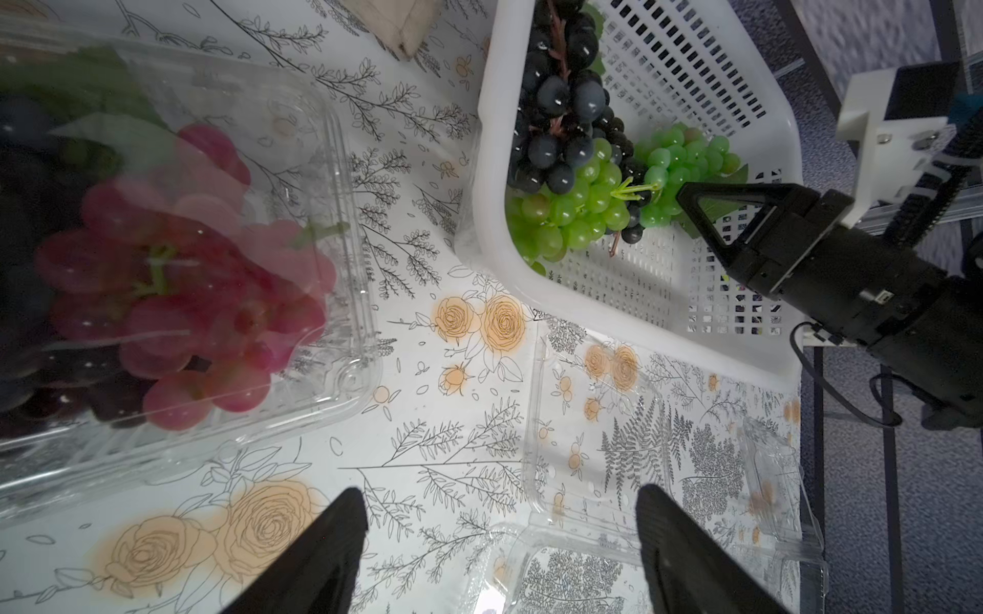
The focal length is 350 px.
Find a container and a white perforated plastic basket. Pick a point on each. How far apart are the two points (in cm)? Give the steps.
Container: at (172, 278), depth ≈ 10.5 cm
White perforated plastic basket: at (687, 71), depth ≈ 30.2 cm
Gap across the image ≈ 32.3 cm
Depth gap = 30.2 - 10.5 = 19.7 cm
Straight-line distance = √(gap across the image² + depth gap²) = √(32.3² + 19.7²) = 37.8 cm
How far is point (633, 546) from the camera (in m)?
0.323
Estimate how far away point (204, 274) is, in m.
0.109
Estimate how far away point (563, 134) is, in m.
0.202
